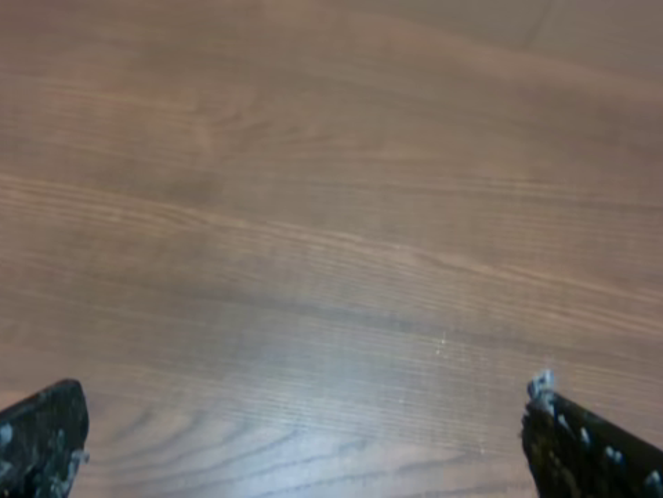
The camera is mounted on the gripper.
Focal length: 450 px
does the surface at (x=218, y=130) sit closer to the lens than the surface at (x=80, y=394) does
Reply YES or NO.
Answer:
NO.
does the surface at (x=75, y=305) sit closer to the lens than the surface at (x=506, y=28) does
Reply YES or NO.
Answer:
YES.
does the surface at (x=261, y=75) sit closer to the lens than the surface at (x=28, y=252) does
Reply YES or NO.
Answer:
NO.
